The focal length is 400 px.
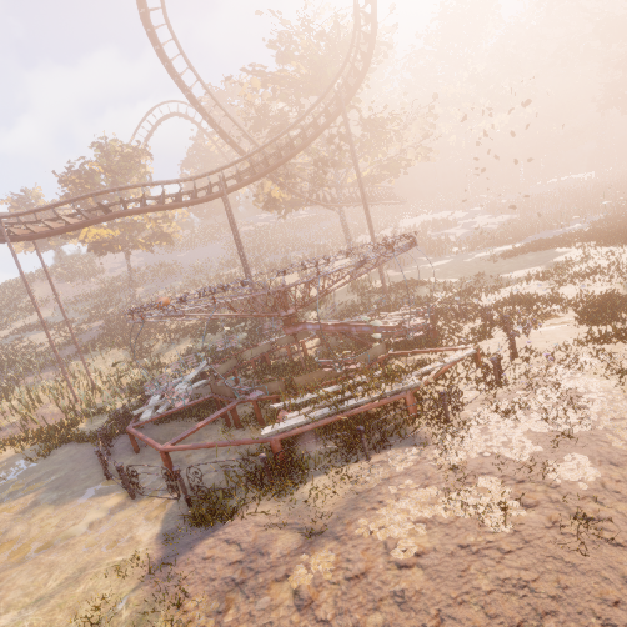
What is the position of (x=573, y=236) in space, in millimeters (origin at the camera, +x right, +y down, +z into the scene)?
(16315, -4732, 24582)

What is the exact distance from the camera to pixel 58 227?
816 inches

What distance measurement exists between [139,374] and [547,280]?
2276 cm

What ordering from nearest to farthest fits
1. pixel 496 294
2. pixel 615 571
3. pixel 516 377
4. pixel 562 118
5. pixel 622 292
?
pixel 615 571 < pixel 516 377 < pixel 622 292 < pixel 496 294 < pixel 562 118

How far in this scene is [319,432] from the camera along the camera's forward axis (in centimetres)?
928

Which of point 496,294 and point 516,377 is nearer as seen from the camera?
point 516,377

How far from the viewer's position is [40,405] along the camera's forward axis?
69.3ft

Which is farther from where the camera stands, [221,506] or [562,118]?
[562,118]

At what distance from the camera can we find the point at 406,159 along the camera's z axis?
3197cm

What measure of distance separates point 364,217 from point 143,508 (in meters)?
67.8

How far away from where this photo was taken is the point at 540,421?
7367 mm

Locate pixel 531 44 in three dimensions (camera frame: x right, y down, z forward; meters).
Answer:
(29.87, -36.48, 55.74)

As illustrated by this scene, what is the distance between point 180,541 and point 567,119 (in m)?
75.2

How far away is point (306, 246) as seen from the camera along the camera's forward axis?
54238 millimetres

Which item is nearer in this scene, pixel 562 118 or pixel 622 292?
pixel 622 292

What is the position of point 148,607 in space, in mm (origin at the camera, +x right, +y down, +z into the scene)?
(-2388, 4274, 5633)

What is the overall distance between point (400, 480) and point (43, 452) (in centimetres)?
1341

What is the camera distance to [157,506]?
881cm

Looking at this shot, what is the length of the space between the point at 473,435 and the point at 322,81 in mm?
32037

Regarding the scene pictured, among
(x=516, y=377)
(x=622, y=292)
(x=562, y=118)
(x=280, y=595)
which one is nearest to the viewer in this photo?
(x=280, y=595)

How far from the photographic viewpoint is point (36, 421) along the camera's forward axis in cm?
1919

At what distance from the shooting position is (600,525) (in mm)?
4764

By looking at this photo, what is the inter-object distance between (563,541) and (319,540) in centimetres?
338
